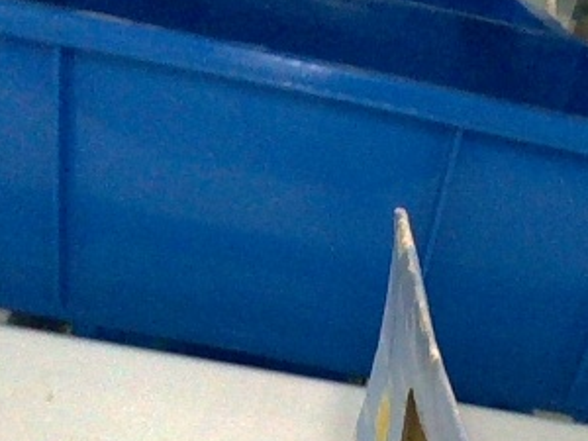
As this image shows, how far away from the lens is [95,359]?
1.189 ft

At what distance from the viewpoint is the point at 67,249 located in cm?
42.4

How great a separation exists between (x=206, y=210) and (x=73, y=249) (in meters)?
0.075

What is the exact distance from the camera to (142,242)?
41.9 centimetres

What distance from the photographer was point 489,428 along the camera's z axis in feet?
1.146

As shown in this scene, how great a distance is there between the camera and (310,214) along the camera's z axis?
0.402 metres

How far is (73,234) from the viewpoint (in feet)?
1.380

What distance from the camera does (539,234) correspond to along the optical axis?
0.392m

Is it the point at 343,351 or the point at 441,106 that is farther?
the point at 343,351

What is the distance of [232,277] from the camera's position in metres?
0.421

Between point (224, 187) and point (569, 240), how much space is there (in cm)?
17.5

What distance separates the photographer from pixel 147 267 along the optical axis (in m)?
0.424

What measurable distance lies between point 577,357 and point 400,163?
0.150m

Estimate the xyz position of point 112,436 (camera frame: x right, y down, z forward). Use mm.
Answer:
(-75, 90, 329)

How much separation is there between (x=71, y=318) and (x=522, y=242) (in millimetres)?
244

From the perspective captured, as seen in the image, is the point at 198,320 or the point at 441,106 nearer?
the point at 441,106

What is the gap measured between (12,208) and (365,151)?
181 mm

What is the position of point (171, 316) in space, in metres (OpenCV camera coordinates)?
(-0.066, 0.053, 0.434)

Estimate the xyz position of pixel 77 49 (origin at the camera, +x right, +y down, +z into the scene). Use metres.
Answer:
(-0.097, -0.076, 0.383)

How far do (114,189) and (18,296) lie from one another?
86 millimetres
